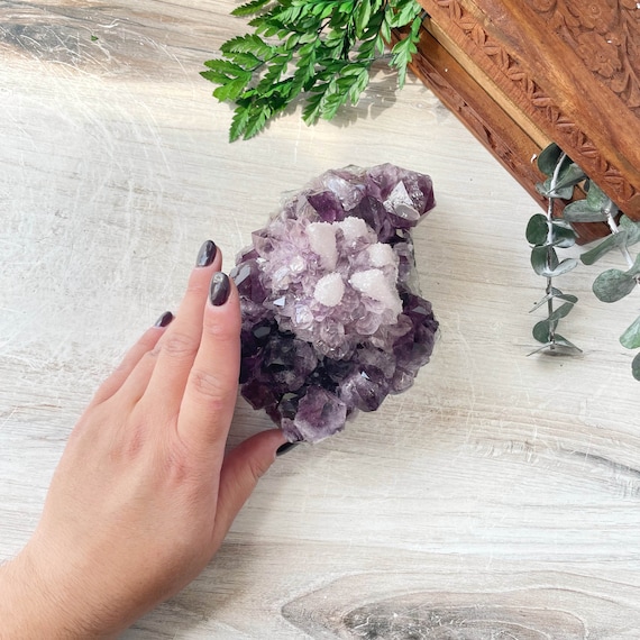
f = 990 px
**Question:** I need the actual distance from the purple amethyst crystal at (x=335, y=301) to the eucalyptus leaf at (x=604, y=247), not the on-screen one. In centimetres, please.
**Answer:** 13.3 centimeters

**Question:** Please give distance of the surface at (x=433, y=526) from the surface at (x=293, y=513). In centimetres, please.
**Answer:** 7.6 centimeters

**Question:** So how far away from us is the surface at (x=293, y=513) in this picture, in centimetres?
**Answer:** 53.4 centimeters

